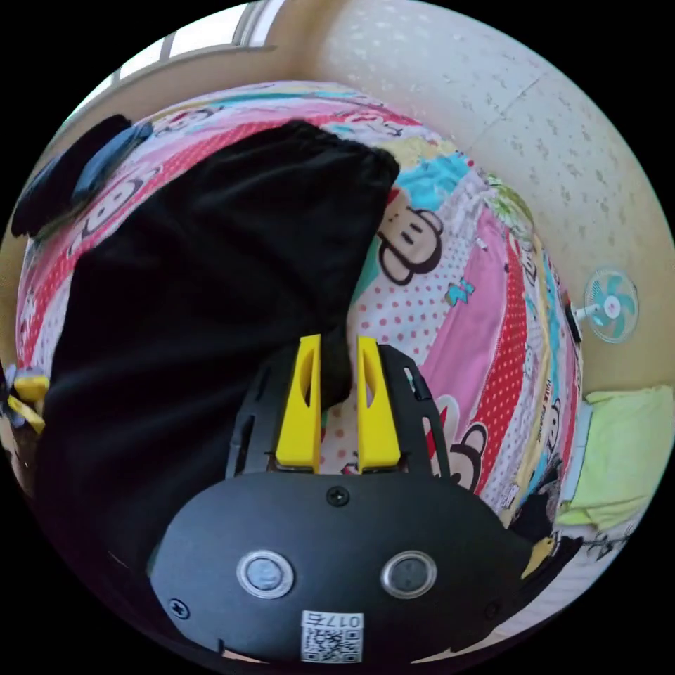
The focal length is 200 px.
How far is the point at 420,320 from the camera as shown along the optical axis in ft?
0.762

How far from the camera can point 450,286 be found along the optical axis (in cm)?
26.4

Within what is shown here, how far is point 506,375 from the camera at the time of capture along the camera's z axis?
256 millimetres

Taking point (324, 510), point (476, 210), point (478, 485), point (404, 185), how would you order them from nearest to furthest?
point (324, 510), point (478, 485), point (404, 185), point (476, 210)

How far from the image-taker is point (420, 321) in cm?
23.2

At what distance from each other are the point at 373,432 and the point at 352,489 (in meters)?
0.025

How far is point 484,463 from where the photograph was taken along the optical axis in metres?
0.211

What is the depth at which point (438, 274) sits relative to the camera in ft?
0.860

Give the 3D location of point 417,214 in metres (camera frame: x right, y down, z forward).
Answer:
(0.140, -0.223, 0.280)

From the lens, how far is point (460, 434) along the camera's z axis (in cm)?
20.8

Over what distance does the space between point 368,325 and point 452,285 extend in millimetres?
173

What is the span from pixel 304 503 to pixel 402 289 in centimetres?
24.0

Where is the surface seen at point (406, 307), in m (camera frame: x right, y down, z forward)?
(0.085, -0.044, 0.229)

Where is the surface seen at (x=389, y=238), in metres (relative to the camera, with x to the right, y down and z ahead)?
(0.075, -0.147, 0.245)

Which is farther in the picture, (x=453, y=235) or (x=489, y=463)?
(x=453, y=235)

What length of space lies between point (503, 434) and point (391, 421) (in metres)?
0.320

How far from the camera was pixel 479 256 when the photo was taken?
1.056 feet

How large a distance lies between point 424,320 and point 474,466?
22.0cm

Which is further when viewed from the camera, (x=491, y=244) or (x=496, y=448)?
(x=491, y=244)

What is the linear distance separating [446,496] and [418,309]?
0.224 metres

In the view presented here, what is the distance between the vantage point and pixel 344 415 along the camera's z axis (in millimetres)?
181

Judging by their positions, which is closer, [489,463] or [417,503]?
[417,503]

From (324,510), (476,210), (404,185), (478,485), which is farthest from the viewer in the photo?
(476,210)
